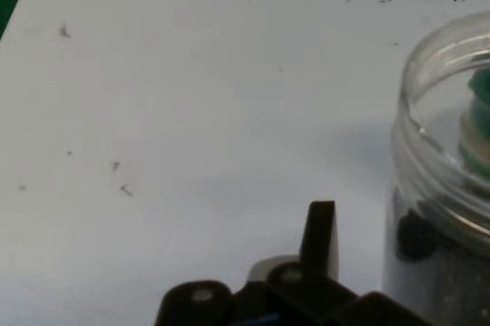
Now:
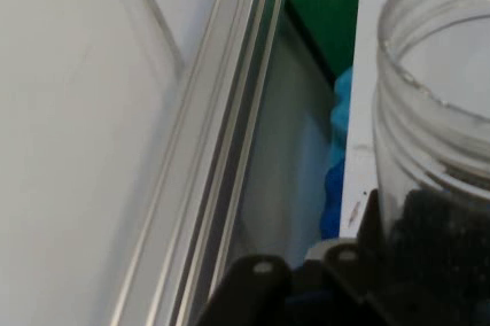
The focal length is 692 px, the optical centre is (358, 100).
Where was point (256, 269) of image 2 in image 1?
on the gripper
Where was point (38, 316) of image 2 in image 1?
out of view
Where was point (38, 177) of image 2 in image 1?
out of view
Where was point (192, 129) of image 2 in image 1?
out of view
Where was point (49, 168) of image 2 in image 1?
out of view
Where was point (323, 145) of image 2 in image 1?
out of view
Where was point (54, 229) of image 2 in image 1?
out of view
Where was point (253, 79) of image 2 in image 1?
out of view
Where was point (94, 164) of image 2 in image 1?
out of view
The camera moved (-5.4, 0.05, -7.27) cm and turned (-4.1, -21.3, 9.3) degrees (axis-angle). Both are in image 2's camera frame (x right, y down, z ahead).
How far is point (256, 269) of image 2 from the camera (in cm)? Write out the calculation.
Match in image 1: it moves with the camera, so can't triangulate
Depth ≈ 13.5 cm
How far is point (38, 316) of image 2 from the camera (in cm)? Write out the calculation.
Match in image 1: out of view, so can't triangulate
Depth ≈ 46.2 cm
